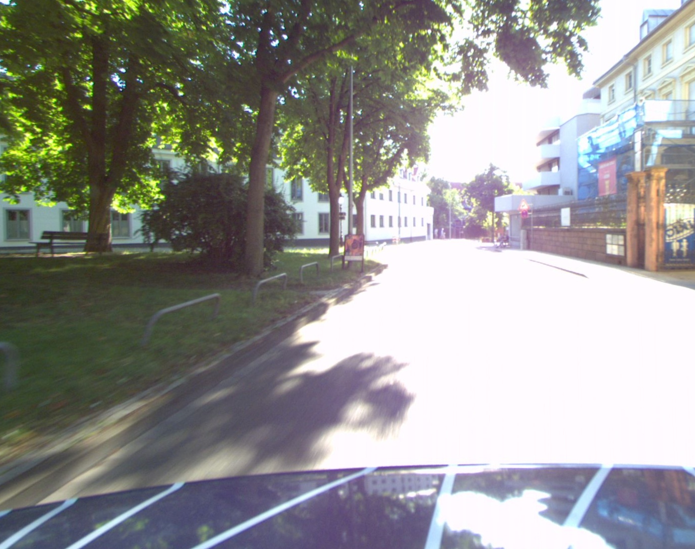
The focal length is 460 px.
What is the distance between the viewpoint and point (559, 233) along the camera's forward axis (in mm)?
23585

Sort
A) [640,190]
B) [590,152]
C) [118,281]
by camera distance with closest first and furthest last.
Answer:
[118,281] → [640,190] → [590,152]

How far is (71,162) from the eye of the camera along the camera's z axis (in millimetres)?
21311

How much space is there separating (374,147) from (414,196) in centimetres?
3395

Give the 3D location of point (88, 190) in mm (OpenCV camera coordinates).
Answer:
(-10263, -3626, 21858)

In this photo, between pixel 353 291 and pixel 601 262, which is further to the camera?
pixel 601 262

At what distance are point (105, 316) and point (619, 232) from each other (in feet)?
52.2

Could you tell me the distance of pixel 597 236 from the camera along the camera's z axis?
17827 mm

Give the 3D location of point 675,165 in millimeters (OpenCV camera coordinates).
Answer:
(17365, -5698, 20510)

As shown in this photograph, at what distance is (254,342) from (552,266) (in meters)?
15.0

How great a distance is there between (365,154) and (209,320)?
19720mm

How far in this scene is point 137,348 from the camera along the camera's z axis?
660cm

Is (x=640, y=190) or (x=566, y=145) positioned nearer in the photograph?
(x=640, y=190)

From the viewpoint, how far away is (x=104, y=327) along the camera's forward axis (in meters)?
7.72

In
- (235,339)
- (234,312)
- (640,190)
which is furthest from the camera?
(640,190)

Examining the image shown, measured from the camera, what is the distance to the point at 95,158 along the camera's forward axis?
2186cm

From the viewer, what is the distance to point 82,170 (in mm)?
22091

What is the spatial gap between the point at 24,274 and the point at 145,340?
6879 mm

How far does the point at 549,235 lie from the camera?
25796mm

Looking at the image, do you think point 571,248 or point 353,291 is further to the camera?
point 571,248

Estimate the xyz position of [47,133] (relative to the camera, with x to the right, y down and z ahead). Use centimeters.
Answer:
(-1168, -590, 2162)

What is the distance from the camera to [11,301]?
8943 mm

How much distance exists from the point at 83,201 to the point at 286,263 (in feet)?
31.7
